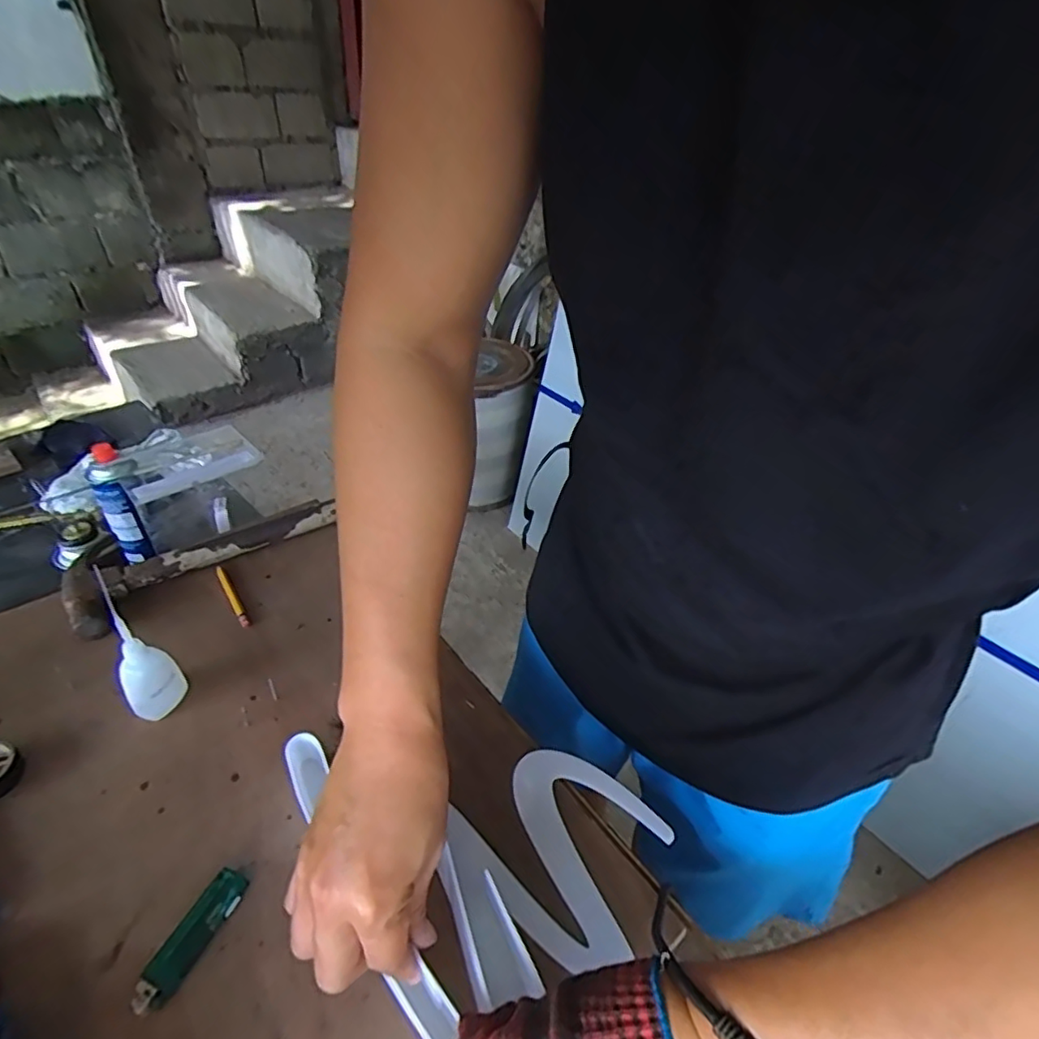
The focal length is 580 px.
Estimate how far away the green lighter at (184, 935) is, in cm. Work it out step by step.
Edge pixels: (240, 871), (135, 1014)
Real span: about 11.5 cm
Span in the image = sqrt((240 - 135)^2 + (1014 - 871)^2) = 177 px
Depth = focal length * real span / span in the image = 580 * 11.5 / 177 = 37.7 cm
